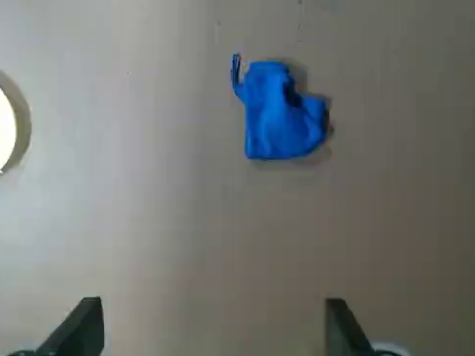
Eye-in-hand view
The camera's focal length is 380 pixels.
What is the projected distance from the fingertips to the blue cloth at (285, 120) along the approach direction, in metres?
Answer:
0.401 m
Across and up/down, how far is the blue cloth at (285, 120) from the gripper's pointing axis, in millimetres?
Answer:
76 mm right and 81 mm up
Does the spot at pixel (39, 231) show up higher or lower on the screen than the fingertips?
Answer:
higher
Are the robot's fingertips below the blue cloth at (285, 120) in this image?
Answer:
yes
